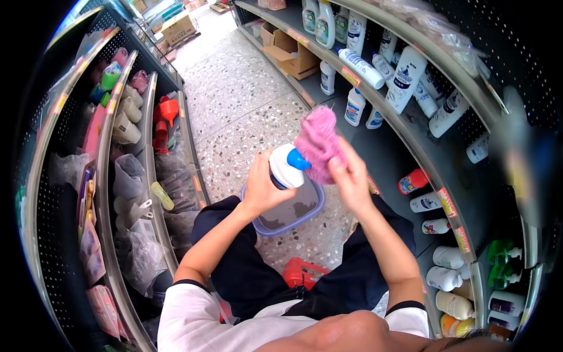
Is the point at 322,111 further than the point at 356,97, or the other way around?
the point at 356,97

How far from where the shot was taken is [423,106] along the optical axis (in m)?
0.428

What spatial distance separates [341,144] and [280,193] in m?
0.171

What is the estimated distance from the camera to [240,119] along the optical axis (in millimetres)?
1079

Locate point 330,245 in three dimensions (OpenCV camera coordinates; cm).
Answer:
(19.5, 32.2, 81.6)

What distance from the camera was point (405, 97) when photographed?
1.266ft

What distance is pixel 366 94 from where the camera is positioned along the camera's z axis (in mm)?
510

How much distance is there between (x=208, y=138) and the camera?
1071mm

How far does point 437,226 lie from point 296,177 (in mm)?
634

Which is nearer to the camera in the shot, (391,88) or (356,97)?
(391,88)

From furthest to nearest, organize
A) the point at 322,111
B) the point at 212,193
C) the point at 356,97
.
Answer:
1. the point at 212,193
2. the point at 356,97
3. the point at 322,111

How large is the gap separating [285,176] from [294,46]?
0.861 meters

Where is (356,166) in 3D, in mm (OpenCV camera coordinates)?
(95, -17, 245)

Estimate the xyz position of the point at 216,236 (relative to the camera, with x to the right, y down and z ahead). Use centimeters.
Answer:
(-15.0, 11.9, 33.4)

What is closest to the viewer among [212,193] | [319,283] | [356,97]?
[319,283]

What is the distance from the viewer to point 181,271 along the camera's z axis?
289mm

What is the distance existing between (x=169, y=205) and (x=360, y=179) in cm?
66.4

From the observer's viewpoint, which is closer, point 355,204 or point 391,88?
point 355,204

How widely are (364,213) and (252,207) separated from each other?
0.213 metres

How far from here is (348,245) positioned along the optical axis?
48.1 centimetres

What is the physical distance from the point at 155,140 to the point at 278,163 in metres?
1.129

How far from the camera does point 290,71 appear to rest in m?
0.912

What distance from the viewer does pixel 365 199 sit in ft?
0.840
